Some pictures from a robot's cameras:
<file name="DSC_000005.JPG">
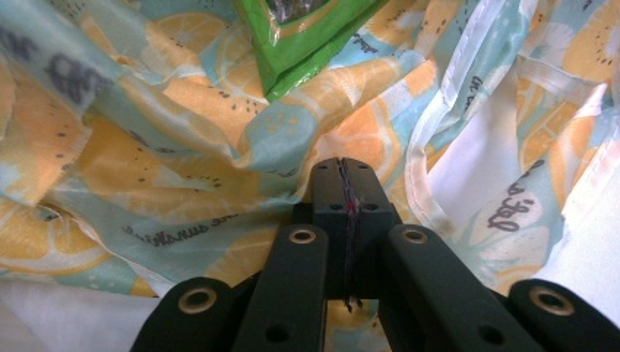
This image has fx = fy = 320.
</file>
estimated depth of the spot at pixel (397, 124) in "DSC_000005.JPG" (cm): 10.9
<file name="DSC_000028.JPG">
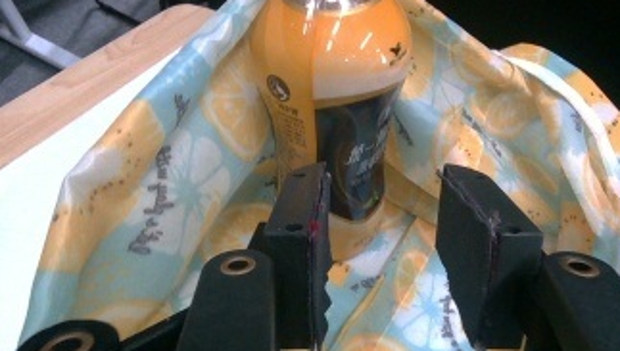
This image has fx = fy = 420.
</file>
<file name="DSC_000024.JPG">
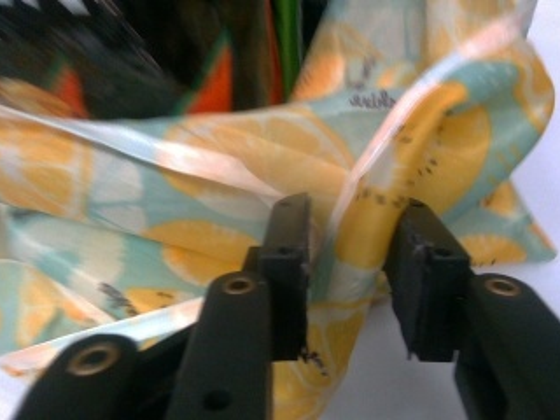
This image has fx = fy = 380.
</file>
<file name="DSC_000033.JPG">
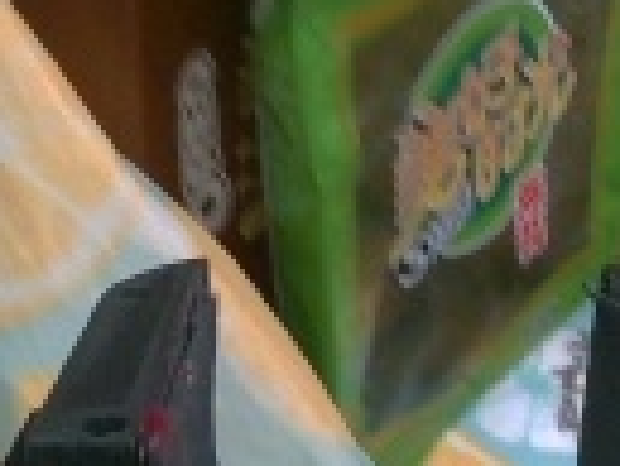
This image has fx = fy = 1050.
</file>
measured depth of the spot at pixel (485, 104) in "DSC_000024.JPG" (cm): 8.5
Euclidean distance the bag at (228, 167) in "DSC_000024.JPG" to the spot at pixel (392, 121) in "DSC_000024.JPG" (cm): 4.2
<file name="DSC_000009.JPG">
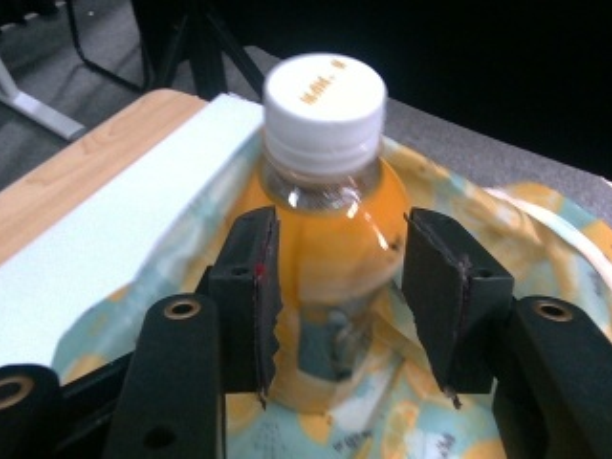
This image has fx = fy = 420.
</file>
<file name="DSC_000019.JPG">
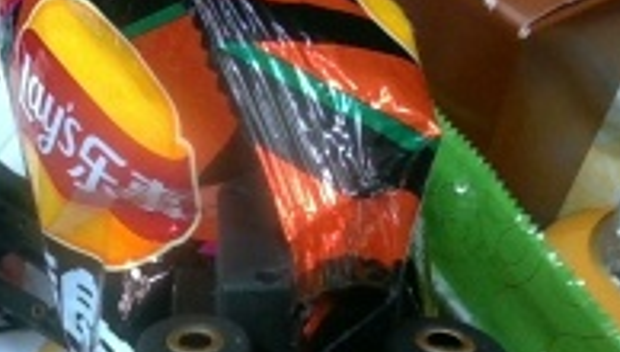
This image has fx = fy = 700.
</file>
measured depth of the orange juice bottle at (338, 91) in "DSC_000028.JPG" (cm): 14.5
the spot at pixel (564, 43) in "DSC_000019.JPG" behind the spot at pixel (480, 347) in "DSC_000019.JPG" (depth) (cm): 10.7
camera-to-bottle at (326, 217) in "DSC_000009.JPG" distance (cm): 9.9
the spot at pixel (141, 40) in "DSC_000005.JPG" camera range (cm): 12.6
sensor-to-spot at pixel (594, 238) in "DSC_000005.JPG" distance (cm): 10.7
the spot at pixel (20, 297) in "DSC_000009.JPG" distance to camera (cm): 25.1
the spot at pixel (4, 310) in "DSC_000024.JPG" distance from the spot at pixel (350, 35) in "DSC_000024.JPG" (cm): 13.7
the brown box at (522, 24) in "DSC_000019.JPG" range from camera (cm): 17.3
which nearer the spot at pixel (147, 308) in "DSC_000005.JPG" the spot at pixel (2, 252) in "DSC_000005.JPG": spot at pixel (2, 252) in "DSC_000005.JPG"
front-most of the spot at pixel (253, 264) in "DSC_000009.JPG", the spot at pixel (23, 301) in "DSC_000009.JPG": spot at pixel (253, 264) in "DSC_000009.JPG"
